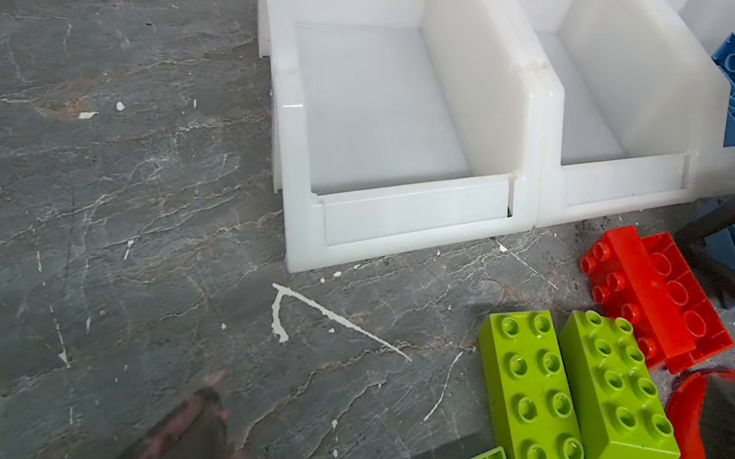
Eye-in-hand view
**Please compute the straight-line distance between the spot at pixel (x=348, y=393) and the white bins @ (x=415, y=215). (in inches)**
2.9

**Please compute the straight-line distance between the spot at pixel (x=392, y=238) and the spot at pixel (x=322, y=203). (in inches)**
1.4

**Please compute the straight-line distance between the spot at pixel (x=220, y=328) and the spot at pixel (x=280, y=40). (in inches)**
4.6

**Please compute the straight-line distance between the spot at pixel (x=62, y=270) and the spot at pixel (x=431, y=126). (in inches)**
7.3

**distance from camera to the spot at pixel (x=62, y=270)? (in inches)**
9.2

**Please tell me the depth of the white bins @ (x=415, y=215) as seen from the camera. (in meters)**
0.224

